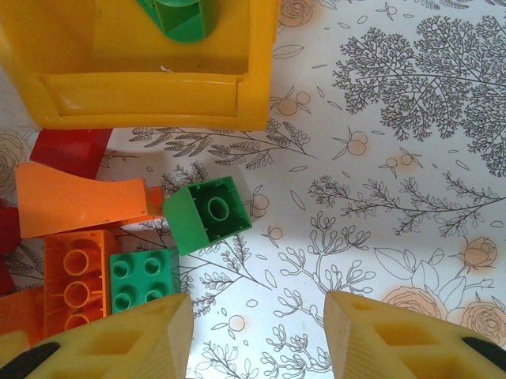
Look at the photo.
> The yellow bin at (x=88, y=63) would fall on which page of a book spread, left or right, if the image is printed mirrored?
right
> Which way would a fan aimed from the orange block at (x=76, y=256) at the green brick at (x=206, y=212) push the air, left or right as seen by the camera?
right
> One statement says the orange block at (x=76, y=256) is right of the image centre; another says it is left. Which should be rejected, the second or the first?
the first
